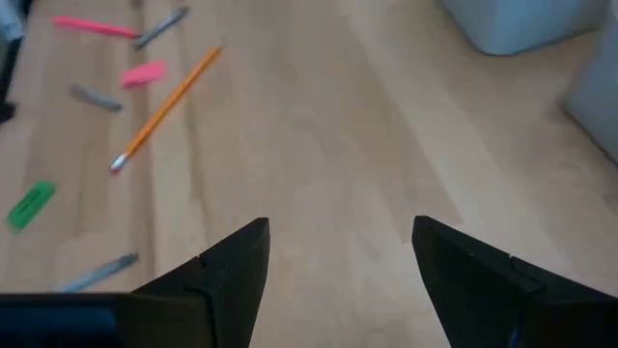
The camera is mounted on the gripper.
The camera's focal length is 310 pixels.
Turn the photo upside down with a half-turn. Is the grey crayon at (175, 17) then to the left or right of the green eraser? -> left
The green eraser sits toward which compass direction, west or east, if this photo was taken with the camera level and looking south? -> east
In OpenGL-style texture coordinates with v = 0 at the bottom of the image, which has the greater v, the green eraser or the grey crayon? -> the grey crayon
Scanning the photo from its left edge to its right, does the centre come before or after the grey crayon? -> after
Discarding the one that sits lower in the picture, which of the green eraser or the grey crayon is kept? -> the grey crayon
